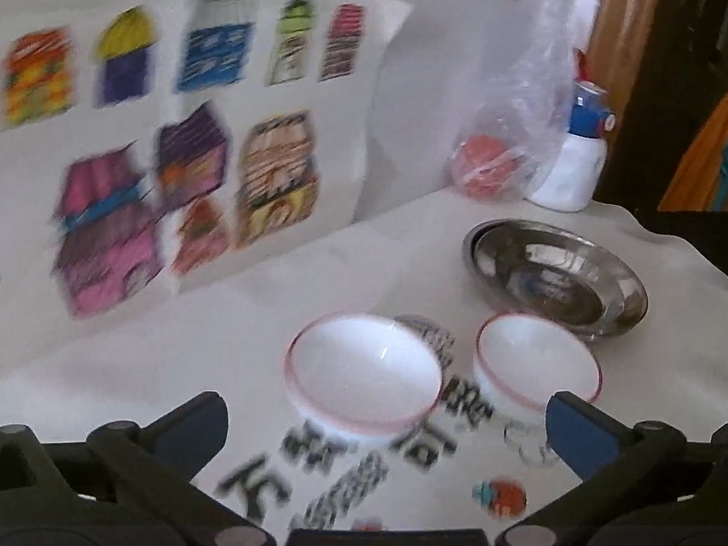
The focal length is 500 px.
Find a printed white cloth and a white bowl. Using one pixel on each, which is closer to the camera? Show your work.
Printed white cloth: pixel (710, 357), depth ≈ 38.5 cm
White bowl: pixel (361, 375), depth ≈ 29.4 cm
Depths: 29.4 < 38.5
Answer: white bowl
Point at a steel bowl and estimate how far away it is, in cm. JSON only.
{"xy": [533, 267], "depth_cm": 44.0}
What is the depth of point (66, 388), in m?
0.252
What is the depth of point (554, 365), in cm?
32.0
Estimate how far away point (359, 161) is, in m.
0.440
